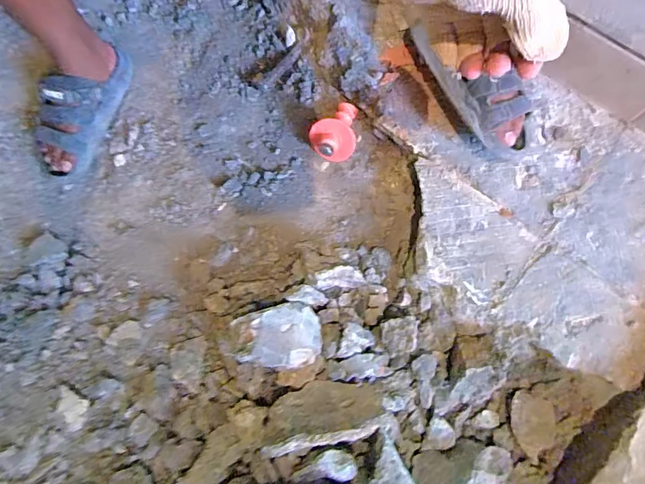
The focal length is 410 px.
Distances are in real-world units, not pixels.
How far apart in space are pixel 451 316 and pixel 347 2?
55.1cm

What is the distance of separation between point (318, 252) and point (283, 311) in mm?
122

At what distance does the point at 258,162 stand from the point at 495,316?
45.6 cm

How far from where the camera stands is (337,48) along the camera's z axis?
0.703 metres

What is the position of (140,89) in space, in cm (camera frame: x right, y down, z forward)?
(-34.0, -28.4, 77.2)

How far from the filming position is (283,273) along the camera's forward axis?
2.085 ft

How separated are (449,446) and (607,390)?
0.744 feet

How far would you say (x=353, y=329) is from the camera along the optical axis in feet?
1.896

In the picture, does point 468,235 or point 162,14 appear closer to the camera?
point 468,235

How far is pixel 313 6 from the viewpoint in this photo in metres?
0.730

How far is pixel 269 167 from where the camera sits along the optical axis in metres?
0.722

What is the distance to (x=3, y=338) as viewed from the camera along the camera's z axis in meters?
0.656

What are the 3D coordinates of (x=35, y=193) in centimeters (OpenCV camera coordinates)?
(-50.8, -8.5, 73.2)

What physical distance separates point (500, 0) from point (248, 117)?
55.4 centimetres

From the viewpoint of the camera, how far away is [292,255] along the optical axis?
661 millimetres

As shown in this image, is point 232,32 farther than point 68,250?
Yes

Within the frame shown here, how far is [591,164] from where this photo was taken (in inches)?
24.79

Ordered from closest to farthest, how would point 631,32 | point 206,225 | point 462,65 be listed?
point 462,65
point 631,32
point 206,225

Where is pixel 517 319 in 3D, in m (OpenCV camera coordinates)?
(0.276, 0.109, 0.586)

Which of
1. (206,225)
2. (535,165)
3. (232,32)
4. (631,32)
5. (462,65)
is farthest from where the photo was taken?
(232,32)

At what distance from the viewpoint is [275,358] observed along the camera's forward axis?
0.538m

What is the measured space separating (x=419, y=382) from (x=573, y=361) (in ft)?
0.692

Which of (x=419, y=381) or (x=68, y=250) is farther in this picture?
(x=68, y=250)
